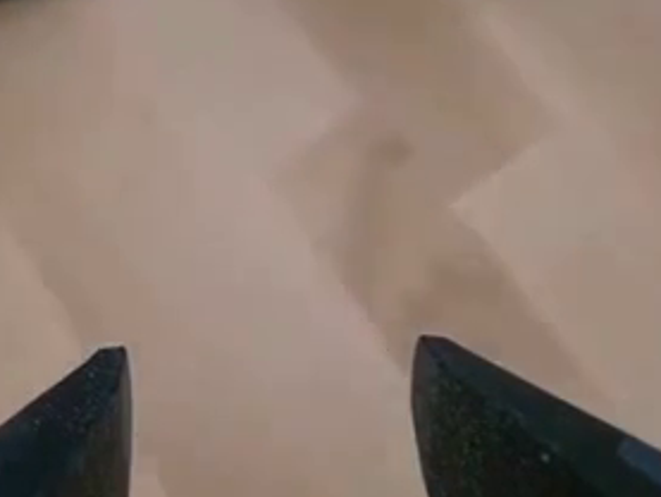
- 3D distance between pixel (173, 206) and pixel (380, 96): 9.0 cm
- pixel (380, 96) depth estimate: 30.5 cm
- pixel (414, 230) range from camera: 29.0 cm
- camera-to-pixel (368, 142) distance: 30.0 cm
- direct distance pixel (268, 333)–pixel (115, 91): 12.0 cm
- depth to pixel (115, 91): 31.3 cm
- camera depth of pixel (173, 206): 29.8 cm
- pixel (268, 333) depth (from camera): 28.3 cm
